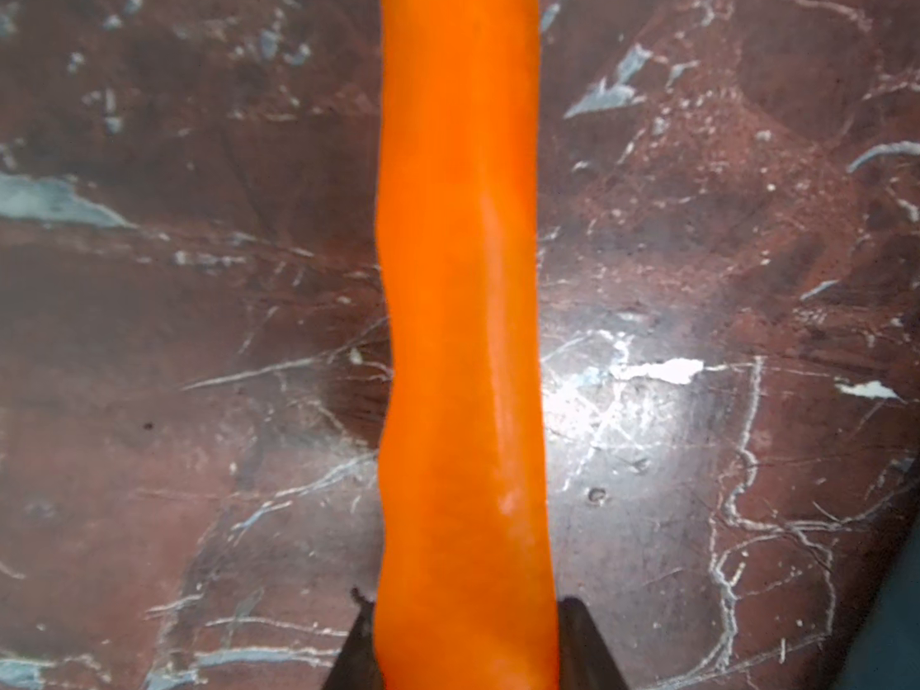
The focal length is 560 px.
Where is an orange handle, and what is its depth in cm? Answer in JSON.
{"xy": [464, 621], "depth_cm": 7.1}
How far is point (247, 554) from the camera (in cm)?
12.2
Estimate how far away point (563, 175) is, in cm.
10.3
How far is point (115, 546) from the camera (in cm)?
11.7
